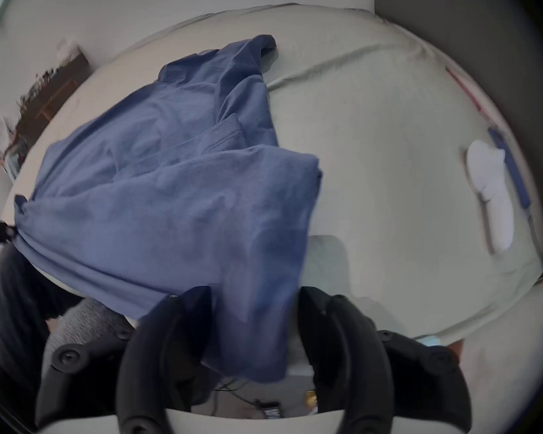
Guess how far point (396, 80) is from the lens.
Point (396, 80) is at a depth of 7.5 in.
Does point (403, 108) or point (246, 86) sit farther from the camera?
Of point (403, 108) and point (246, 86), the more remote from the camera is point (246, 86).
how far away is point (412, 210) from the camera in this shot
The camera is separated from point (412, 210) by 4.9 in.
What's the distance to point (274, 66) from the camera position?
The estimated depth of point (274, 66) from the camera is 8.3 in.
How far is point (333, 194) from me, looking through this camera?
From the lens, point (333, 194) is about 5.3 in away.
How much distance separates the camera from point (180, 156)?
In this image, the depth of point (180, 156) is roughly 8.4 in.
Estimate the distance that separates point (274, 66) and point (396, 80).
The distance separating point (274, 66) and point (396, 80) is roughly 7.3 in.
